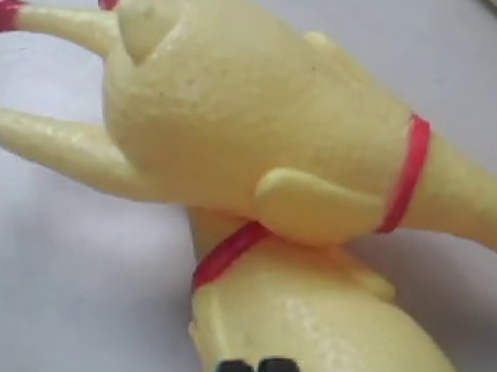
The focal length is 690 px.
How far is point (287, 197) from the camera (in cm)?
24.3
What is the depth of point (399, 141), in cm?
25.1
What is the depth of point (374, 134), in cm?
24.8
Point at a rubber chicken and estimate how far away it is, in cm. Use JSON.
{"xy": [240, 114], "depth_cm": 23.2}
